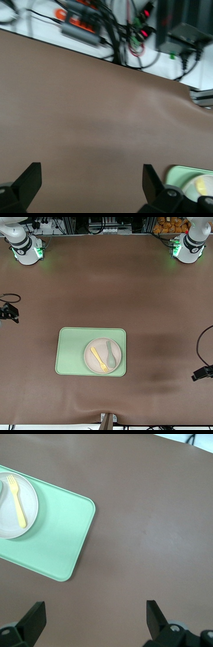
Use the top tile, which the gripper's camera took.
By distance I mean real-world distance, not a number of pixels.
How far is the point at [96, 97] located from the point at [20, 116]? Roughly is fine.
177 mm
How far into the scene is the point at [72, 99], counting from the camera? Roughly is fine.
406 mm
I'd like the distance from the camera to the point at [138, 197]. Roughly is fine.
443 mm
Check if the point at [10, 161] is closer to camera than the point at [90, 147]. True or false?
true
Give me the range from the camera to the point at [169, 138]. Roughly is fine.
486 mm
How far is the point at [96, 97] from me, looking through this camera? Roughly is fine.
426 mm
